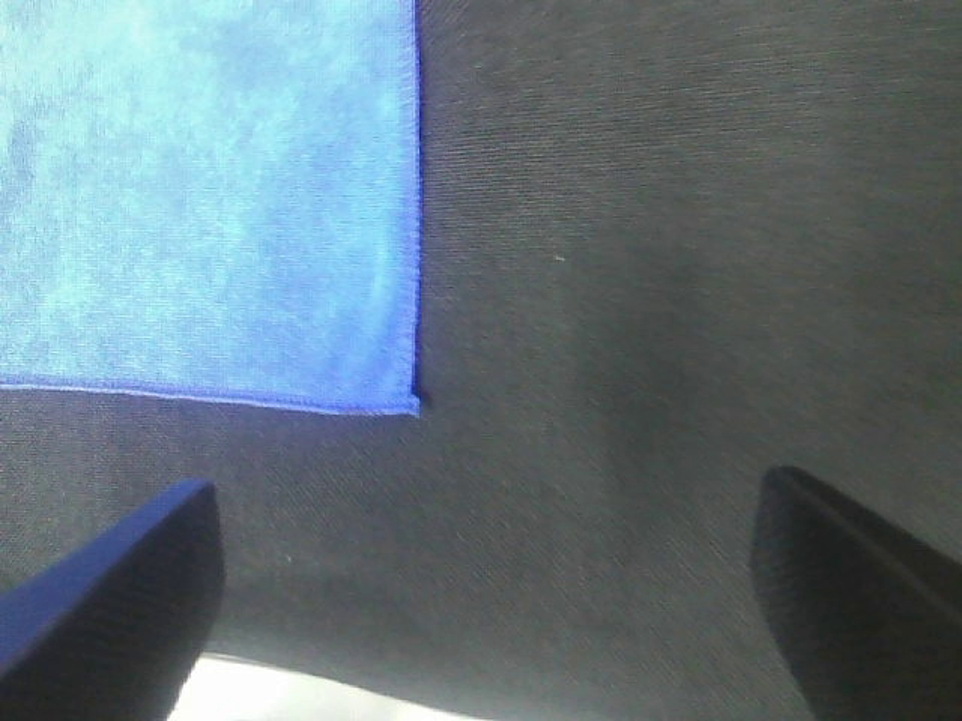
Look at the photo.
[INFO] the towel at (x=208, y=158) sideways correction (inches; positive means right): -4
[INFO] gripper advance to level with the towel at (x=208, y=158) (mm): 174
